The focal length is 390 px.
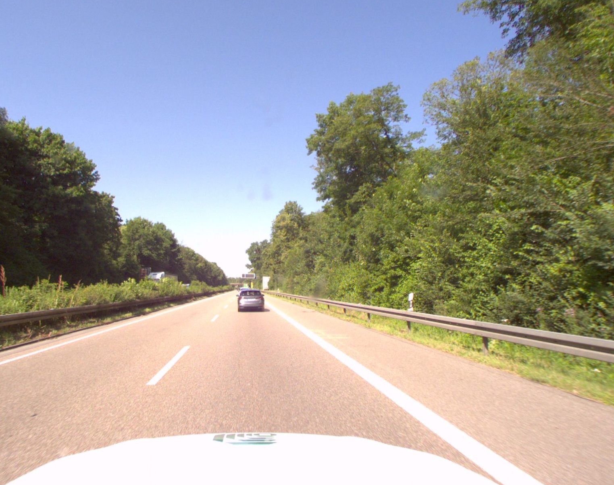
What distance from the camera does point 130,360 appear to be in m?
7.53

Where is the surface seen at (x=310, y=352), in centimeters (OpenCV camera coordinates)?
(3, 249, 881)

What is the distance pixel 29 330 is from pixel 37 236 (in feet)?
152

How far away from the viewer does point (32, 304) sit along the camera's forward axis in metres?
11.5

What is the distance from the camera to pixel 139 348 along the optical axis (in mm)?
9129

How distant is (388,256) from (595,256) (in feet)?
41.7

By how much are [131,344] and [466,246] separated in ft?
37.0

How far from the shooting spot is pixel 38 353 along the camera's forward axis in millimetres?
8155

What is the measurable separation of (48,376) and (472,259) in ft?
40.3

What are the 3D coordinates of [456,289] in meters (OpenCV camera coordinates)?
(4.54, 1.51, 13.15)

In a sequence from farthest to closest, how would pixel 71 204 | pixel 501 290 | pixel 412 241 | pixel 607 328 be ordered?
pixel 71 204 → pixel 412 241 → pixel 501 290 → pixel 607 328

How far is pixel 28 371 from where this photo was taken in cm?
627

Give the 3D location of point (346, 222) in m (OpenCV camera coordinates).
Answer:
(3.58, -1.82, 40.58)

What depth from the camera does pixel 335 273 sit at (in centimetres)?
3159

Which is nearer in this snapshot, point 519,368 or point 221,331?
point 519,368

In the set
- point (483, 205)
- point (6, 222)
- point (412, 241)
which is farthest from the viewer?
point (6, 222)

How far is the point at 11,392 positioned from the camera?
4.91m

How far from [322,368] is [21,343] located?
8.36m

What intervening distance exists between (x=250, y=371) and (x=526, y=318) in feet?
23.8

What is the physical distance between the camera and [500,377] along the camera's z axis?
6.71 meters

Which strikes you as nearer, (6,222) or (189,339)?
(189,339)

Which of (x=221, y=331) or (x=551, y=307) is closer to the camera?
(x=551, y=307)

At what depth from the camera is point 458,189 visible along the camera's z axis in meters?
15.8
